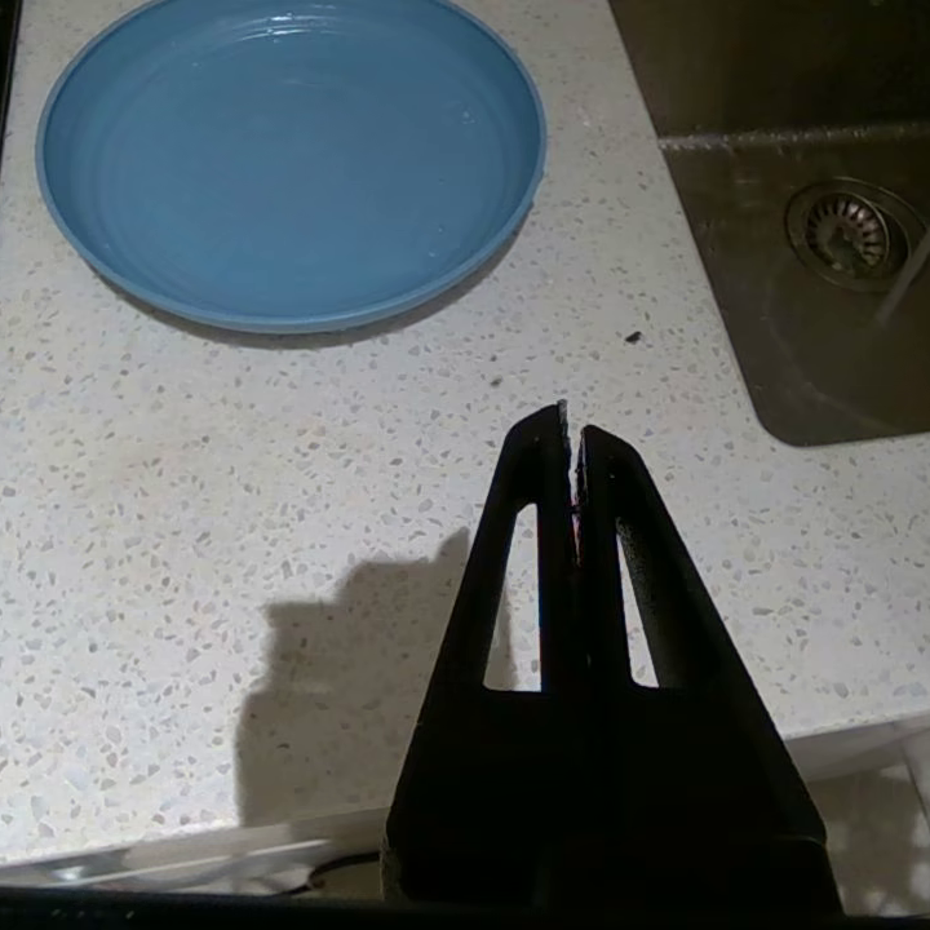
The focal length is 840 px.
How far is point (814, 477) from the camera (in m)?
0.31
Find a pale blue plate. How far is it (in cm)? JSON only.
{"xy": [293, 144], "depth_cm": 36.8}
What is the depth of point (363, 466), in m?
0.30
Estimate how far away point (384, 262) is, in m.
0.34
